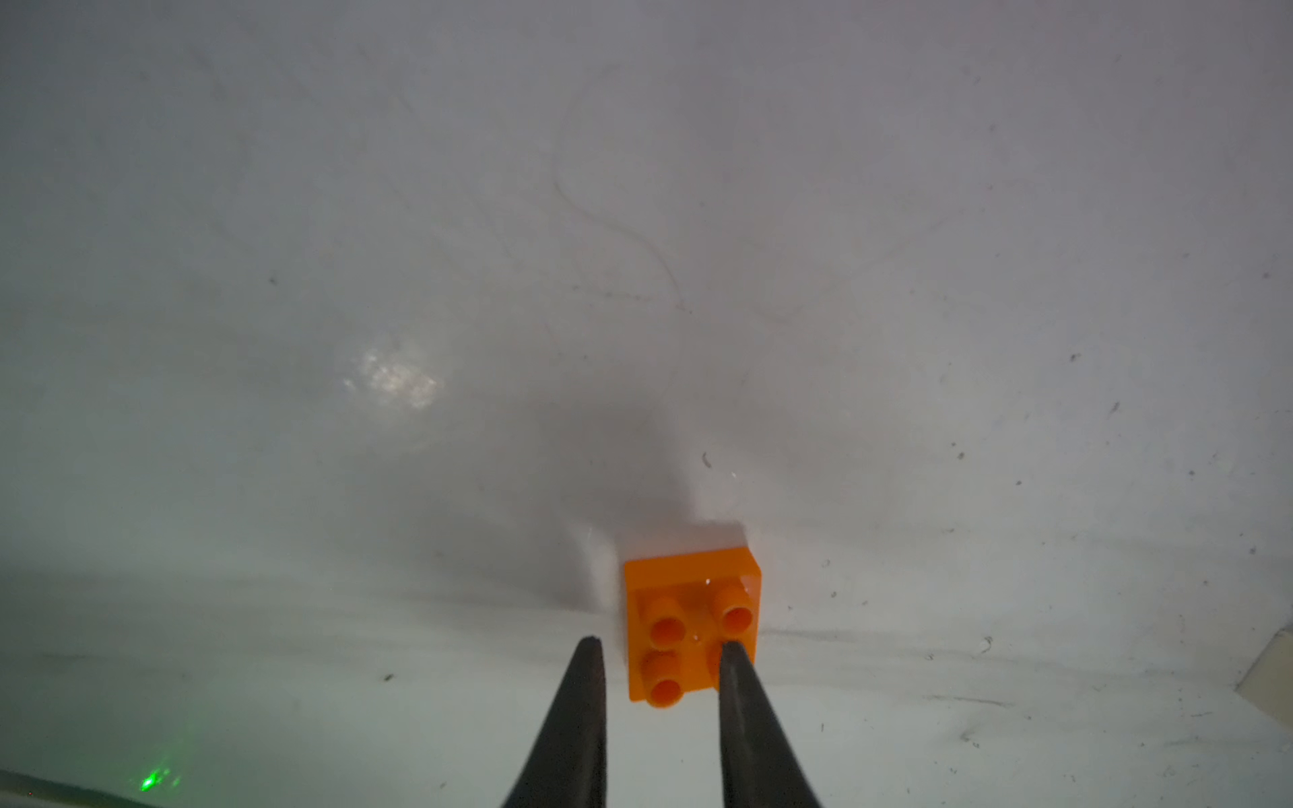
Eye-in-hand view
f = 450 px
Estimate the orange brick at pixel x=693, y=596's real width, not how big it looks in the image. roughly 0.029 m
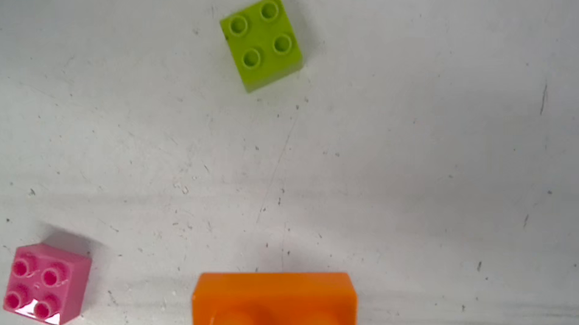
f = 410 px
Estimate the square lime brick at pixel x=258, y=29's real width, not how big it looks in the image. roughly 0.032 m
